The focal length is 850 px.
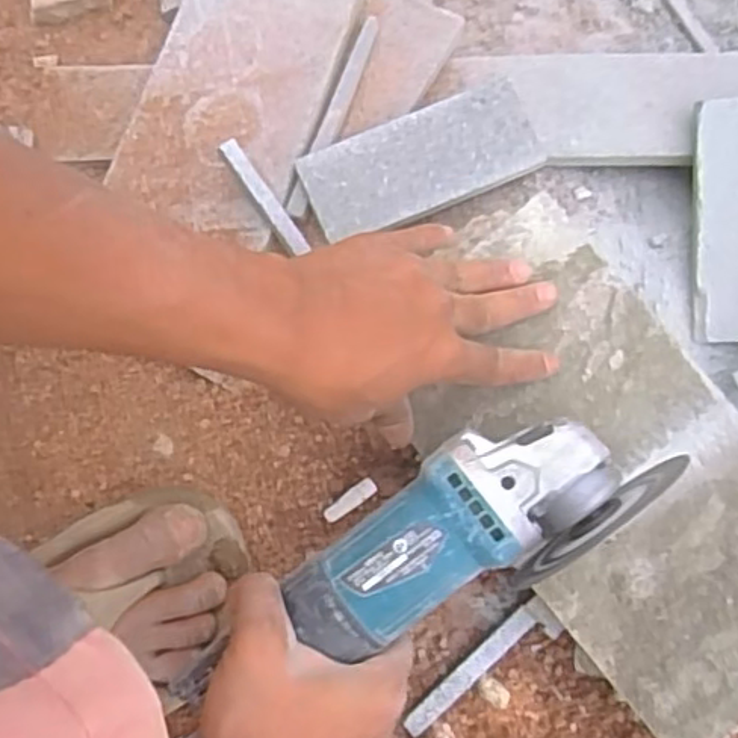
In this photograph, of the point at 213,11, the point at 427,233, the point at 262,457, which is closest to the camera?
the point at 427,233

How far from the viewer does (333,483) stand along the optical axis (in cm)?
53.0

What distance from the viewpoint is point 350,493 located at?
524 mm

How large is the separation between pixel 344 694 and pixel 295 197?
0.315m

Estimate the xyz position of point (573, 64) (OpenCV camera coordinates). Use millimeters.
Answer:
(138, -206, 582)

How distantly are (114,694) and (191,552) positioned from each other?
371mm

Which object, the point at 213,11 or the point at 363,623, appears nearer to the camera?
the point at 363,623

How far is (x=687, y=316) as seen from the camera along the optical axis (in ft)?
1.851

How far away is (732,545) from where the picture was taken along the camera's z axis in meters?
0.476

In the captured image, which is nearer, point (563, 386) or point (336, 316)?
point (336, 316)

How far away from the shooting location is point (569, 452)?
409 millimetres

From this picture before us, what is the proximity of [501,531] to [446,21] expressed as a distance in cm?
36.1

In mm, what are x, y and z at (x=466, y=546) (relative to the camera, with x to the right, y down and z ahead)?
(47, 85, 404)

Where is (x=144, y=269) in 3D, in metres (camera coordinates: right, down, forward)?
(-0.087, -0.038, 0.327)

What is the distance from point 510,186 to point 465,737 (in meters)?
0.355

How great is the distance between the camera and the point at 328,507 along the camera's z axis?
0.523 m

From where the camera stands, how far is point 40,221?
0.965 ft

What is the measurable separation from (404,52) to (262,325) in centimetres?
30.4

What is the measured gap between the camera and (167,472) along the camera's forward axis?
53.0 centimetres

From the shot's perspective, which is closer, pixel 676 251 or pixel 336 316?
pixel 336 316

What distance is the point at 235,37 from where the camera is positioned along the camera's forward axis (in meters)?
0.590

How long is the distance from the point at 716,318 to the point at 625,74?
17.3 cm

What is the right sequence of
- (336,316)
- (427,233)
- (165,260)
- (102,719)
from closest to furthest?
(102,719)
(165,260)
(336,316)
(427,233)
